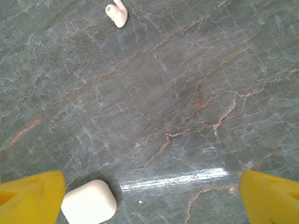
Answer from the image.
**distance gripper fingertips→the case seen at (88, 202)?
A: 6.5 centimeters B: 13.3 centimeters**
B

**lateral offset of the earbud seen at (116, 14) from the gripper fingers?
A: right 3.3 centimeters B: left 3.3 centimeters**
B

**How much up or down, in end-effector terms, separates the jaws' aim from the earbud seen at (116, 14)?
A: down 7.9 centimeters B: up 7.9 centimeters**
B

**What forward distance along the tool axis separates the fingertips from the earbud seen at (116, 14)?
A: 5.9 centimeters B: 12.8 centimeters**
B

